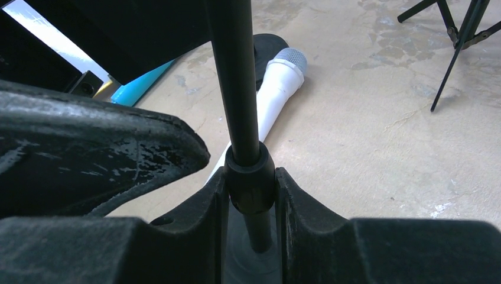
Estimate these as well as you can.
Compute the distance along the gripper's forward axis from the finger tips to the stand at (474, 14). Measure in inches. 5.9 in.
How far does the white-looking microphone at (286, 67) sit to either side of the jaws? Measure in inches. Right: 1.5 in.
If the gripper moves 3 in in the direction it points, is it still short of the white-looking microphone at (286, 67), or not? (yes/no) Yes.
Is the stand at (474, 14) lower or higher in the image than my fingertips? Higher.
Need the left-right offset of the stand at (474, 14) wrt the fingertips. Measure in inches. Right: 7.7 in.
